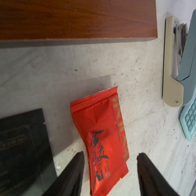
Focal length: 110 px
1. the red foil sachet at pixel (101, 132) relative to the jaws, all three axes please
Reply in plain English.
About 10 mm left, 11 mm up and 18 mm forward.
